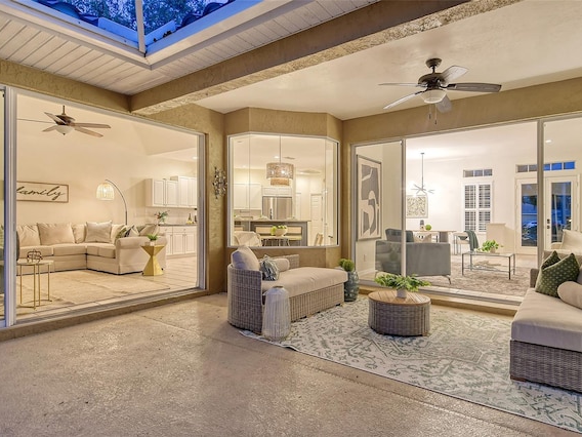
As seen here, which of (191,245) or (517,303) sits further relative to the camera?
(191,245)

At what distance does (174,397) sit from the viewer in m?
2.43

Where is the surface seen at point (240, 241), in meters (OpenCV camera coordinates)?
(-0.86, 0.39, 6.01)

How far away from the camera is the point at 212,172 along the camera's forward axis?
5.67 metres

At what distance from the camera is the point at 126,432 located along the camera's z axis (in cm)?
204

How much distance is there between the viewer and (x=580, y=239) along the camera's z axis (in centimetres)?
467

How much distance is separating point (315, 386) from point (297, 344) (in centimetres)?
84

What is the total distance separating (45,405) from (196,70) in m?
3.23

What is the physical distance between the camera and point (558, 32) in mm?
3151

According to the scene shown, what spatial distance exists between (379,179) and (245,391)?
15.3ft

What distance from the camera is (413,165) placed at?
11138mm

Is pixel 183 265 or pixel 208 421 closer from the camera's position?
pixel 208 421

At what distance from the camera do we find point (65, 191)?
8634mm

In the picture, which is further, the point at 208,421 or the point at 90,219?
the point at 90,219

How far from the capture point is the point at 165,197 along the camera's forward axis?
407 inches

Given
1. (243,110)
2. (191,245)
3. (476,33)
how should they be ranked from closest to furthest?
1. (476,33)
2. (243,110)
3. (191,245)

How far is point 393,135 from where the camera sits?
18.6 ft

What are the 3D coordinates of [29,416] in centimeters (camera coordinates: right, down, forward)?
(-162, 123, 222)

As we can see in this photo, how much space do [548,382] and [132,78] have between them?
4.85 m

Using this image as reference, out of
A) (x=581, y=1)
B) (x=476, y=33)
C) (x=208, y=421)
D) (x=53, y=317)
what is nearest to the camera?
(x=208, y=421)

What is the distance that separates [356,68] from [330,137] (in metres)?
1.98

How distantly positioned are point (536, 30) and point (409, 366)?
320cm

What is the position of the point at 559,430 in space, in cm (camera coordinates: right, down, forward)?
(156, 123, 199)
